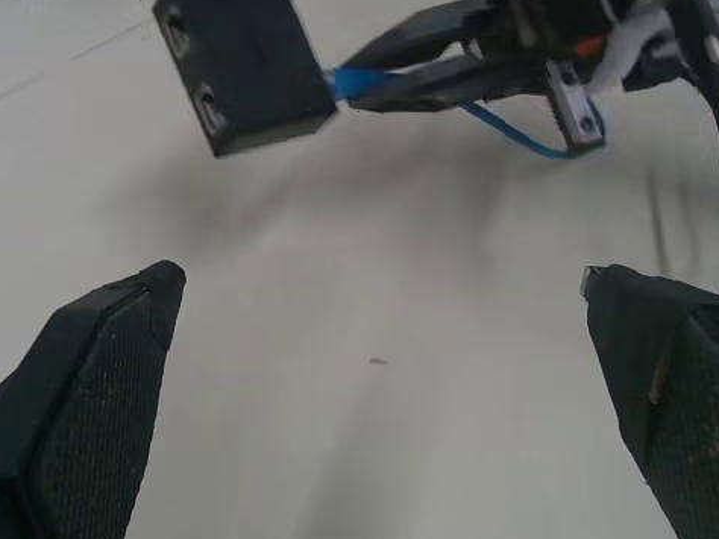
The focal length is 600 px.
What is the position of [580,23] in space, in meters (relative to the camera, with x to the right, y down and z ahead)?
(0.087, -0.097, 0.234)

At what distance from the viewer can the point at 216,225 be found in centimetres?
25.9

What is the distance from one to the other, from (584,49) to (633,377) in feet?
0.647

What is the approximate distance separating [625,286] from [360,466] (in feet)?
0.433

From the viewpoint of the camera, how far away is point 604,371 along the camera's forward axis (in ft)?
0.319

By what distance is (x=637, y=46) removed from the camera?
0.245m

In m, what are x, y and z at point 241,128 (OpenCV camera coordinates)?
(-0.041, -0.049, 0.203)

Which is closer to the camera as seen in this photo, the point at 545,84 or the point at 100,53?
the point at 545,84

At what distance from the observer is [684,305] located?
0.077 meters

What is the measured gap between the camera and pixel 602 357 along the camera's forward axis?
0.098m

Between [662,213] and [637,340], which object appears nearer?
[637,340]

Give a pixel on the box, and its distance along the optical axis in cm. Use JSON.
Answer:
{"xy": [243, 63], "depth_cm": 20.7}

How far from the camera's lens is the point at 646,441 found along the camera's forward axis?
0.275 feet

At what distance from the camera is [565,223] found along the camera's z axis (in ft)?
1.074

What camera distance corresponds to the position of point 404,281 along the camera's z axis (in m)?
0.265

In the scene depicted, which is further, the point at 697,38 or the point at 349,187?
the point at 349,187

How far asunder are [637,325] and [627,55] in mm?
202

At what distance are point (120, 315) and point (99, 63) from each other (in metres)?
0.304
